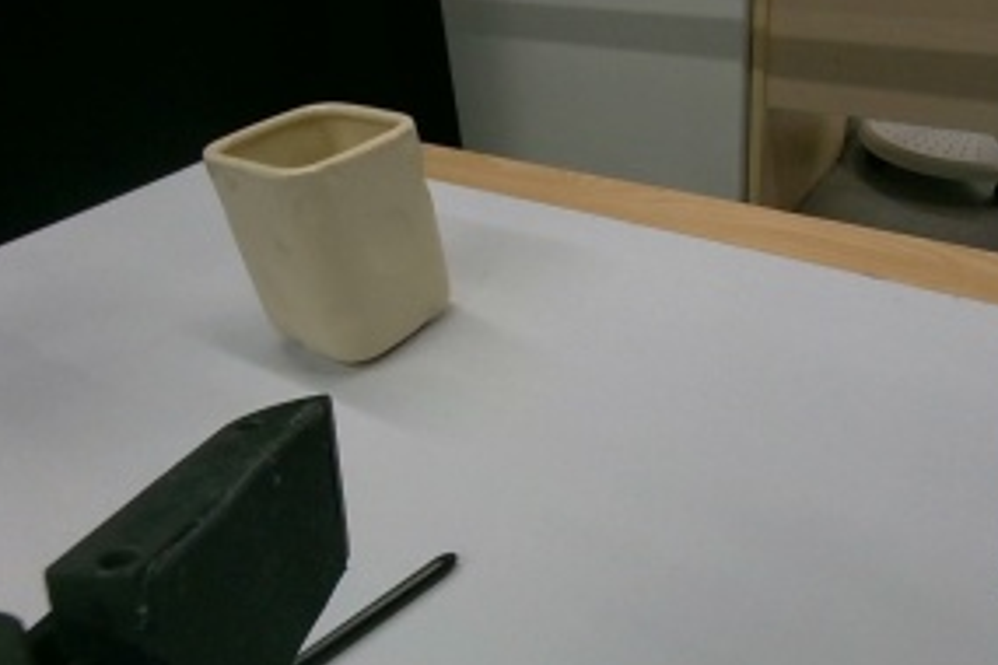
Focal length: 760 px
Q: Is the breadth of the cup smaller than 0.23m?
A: yes
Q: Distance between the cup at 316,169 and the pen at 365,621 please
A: 0.187m
